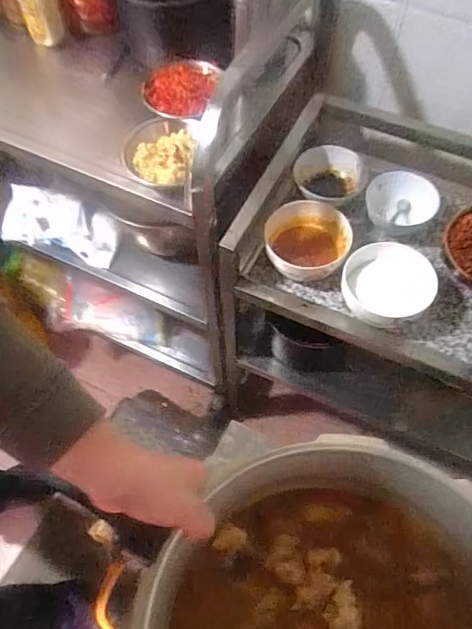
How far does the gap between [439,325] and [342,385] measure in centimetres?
28.2

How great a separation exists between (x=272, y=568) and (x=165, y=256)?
0.780 metres

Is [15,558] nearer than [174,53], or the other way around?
[174,53]

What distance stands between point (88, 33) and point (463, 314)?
2.744 feet

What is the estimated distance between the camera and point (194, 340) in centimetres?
133.0

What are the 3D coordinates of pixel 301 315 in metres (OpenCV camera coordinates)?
(0.113, 0.009, 0.837)

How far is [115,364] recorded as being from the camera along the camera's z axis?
1.519 m

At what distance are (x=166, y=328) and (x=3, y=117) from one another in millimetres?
588

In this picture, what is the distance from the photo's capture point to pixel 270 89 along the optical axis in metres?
1.093

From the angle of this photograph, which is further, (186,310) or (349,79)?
(349,79)

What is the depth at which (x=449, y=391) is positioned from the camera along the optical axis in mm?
962

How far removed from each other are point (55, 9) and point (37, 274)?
0.659 m

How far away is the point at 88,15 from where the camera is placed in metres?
0.953

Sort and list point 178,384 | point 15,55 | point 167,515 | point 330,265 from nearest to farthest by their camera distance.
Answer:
point 167,515
point 330,265
point 15,55
point 178,384

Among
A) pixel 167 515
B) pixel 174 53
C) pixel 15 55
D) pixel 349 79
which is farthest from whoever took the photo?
pixel 349 79

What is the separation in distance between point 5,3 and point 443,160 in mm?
865

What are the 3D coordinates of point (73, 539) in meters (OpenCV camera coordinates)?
(-0.459, 0.634, 1.232)

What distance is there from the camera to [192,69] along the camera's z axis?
0.918m

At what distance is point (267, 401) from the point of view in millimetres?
1389

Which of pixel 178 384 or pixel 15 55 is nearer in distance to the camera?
pixel 15 55

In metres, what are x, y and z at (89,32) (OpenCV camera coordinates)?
(-0.265, -0.489, 0.970)

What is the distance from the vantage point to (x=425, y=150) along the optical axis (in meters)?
0.982

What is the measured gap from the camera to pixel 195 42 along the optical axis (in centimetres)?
89.2
